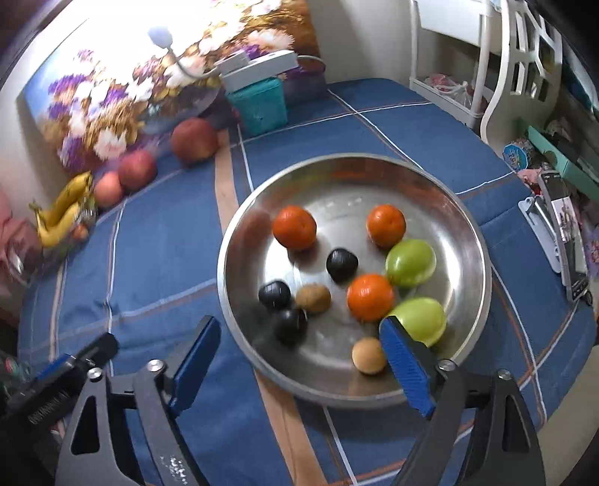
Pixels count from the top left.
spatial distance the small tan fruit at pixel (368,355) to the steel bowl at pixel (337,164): 18.7 centimeters
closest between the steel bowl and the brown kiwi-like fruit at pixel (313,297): the brown kiwi-like fruit
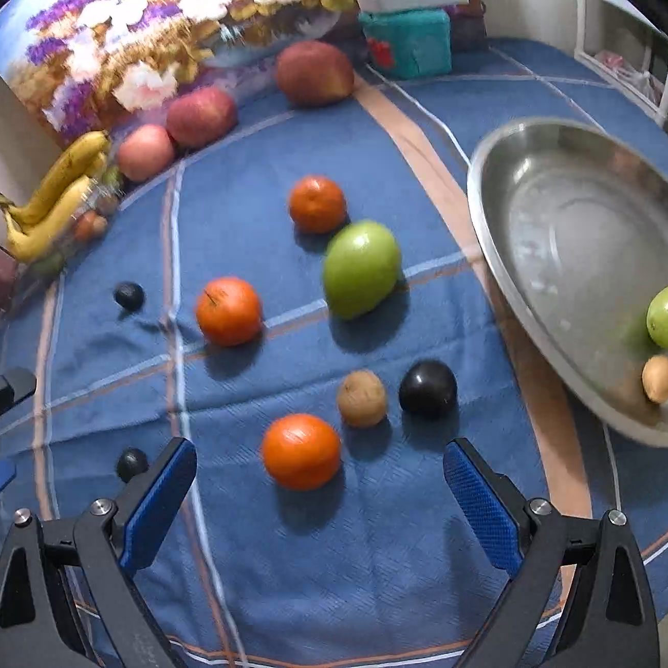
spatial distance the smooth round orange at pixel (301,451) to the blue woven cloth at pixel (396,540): 6.7 centimeters
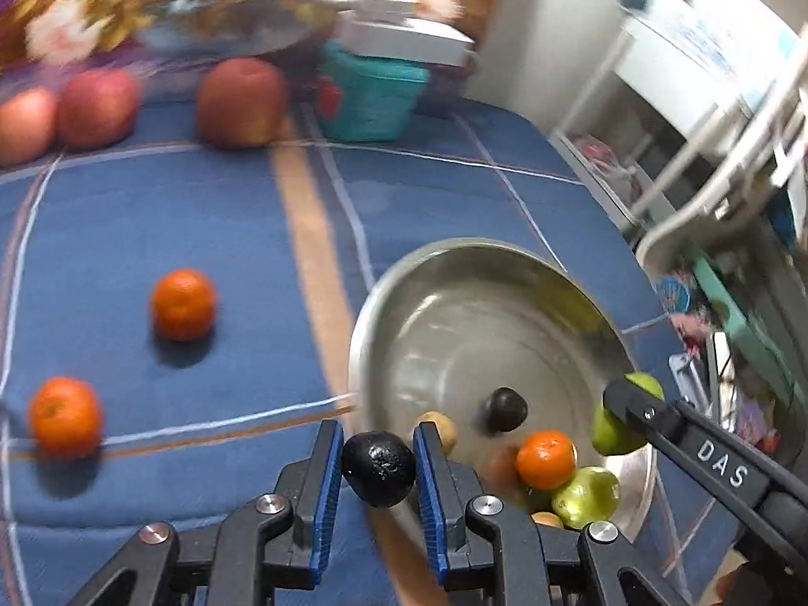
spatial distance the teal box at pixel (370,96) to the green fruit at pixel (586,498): 33.7 centimeters
